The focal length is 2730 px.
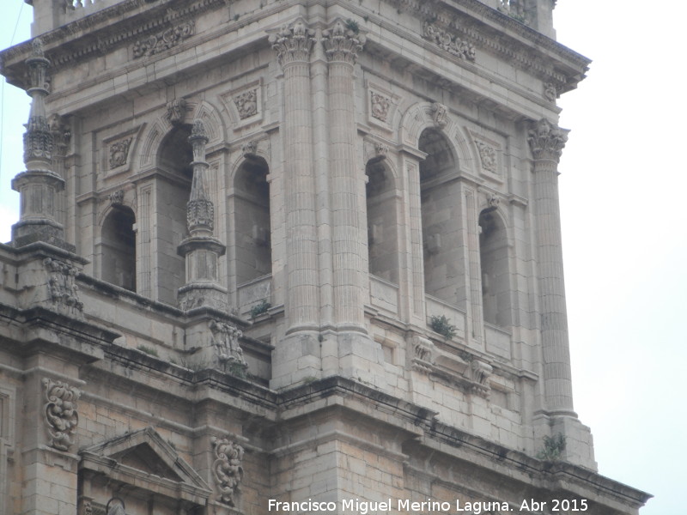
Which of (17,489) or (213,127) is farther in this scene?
(213,127)

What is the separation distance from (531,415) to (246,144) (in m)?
8.07

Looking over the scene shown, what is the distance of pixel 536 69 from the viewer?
58.6 metres

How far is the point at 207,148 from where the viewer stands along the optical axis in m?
55.1

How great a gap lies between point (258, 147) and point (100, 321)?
7.26 metres

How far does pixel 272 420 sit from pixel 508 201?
380 inches

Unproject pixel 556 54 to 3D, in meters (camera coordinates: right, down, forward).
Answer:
(4.60, -4.38, 58.91)

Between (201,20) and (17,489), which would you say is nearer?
(17,489)

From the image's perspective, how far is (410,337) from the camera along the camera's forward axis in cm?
5334

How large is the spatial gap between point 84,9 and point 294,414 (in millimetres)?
12105

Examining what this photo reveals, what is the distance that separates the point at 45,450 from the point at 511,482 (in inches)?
480

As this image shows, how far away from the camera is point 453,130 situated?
5656cm

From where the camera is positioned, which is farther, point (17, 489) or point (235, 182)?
point (235, 182)

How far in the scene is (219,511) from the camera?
48781 millimetres

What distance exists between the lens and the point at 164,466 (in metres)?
48.2

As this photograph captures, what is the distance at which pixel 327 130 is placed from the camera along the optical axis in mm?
53094

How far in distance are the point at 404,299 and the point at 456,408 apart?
243cm

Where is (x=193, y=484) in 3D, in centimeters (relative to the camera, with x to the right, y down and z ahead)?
(-265, 402, 4838)

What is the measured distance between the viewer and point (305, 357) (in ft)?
167

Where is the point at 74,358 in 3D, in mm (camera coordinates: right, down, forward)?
(-4542, 1702, 46094)

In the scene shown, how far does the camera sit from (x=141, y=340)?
4912 cm
